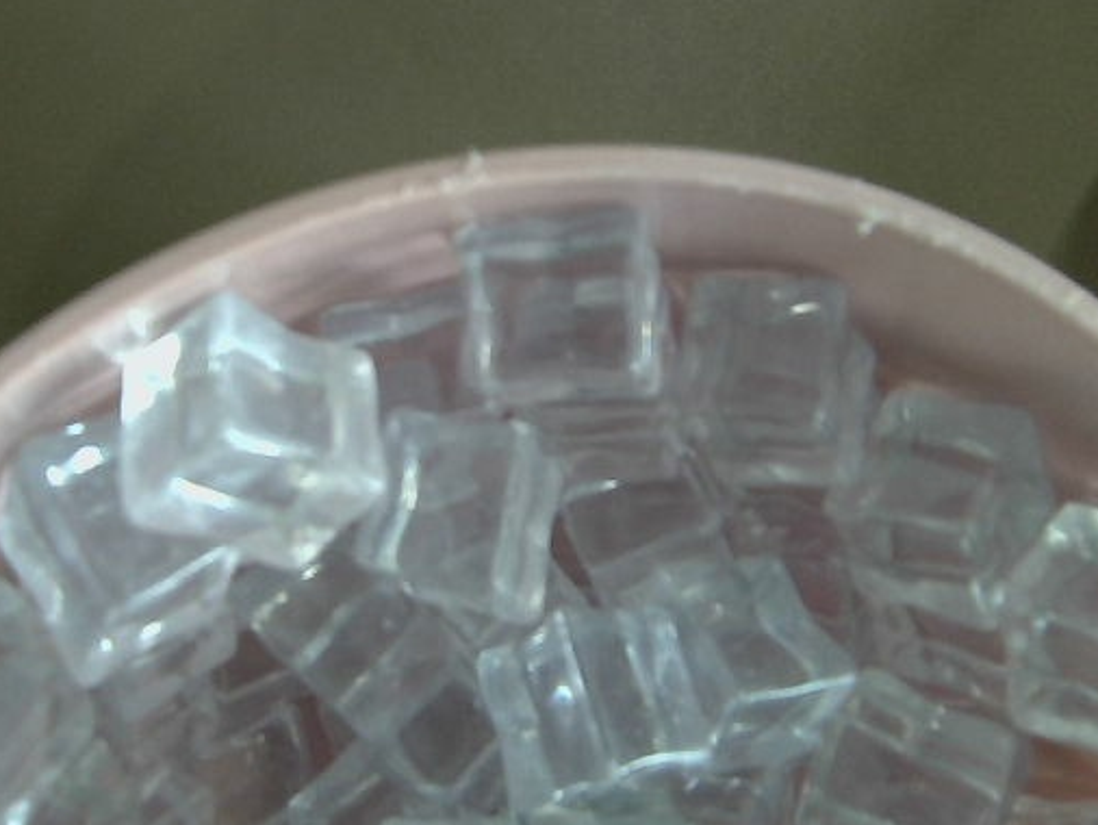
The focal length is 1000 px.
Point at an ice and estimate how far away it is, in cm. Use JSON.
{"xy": [248, 415], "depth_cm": 11.4}
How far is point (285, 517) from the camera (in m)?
0.119
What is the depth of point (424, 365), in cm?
12.6
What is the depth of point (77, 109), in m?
0.189
